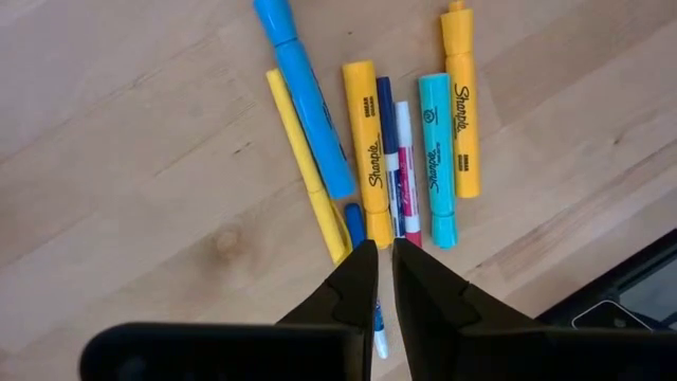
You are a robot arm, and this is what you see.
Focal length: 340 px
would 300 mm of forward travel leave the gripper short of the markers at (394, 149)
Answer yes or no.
No.

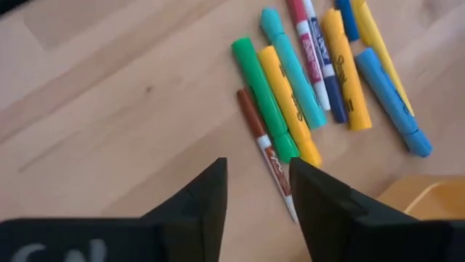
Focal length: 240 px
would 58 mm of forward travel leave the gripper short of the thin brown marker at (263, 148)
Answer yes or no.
Yes.

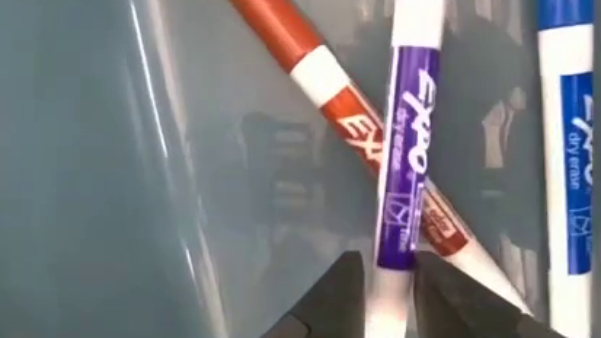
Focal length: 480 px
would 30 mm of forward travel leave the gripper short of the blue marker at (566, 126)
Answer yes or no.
No.

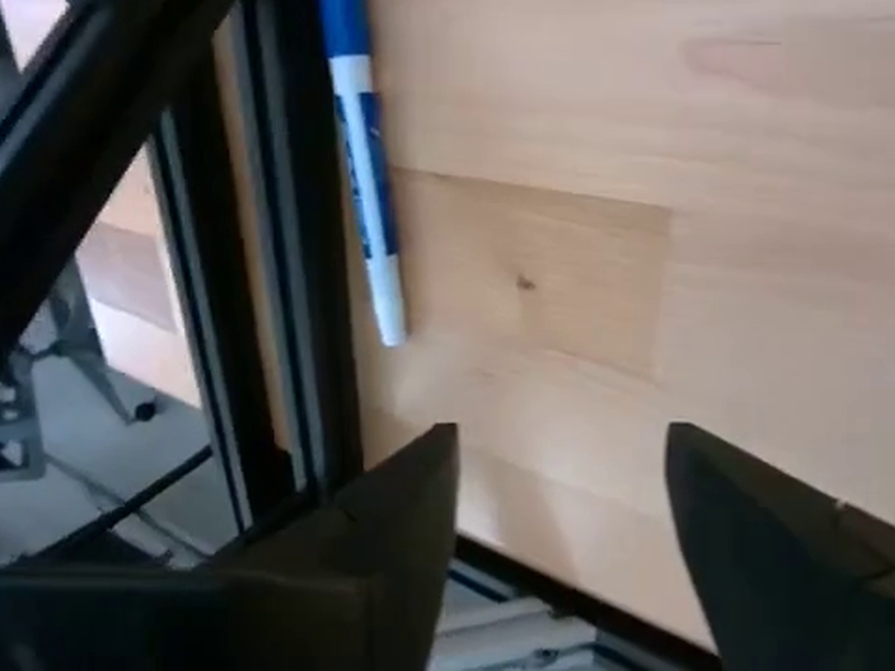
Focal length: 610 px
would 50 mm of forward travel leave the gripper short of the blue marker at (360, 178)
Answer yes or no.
Yes.

